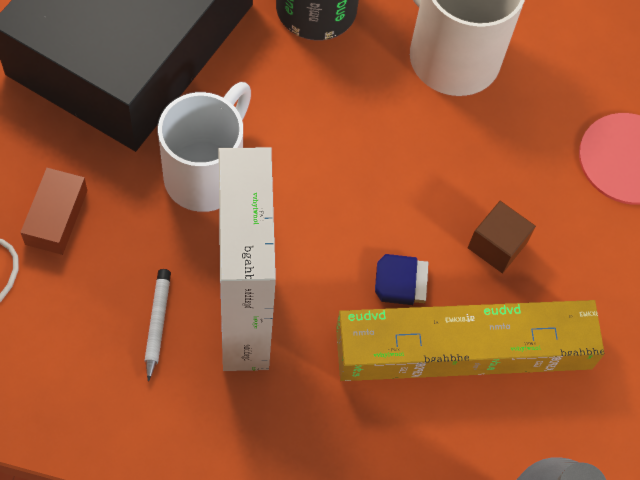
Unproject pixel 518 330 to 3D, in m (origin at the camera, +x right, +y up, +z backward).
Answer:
(0.155, -0.071, -0.955)

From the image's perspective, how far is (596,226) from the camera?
1041mm

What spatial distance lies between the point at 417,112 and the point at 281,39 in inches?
5.51

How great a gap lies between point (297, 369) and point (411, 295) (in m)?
0.110

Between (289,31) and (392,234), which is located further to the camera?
(289,31)

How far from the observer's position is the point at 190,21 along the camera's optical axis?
39.79 inches

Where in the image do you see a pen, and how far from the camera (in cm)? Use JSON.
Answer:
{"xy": [157, 321], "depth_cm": 96.9}

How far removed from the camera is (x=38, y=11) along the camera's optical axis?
1.005m

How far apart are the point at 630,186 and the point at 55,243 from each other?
0.487 meters

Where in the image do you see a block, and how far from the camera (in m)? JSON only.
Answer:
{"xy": [501, 236], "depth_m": 0.991}

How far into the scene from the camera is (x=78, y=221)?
1.013 metres

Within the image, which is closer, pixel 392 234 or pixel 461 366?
pixel 461 366

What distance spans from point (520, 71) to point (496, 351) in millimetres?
287

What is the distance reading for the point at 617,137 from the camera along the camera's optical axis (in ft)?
3.526

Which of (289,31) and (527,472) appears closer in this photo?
(527,472)

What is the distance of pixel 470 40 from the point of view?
39.73 inches

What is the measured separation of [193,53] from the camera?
1.042m

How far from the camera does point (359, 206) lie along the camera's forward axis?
3.396ft

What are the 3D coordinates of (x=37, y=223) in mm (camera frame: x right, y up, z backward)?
(-227, 13, -984)
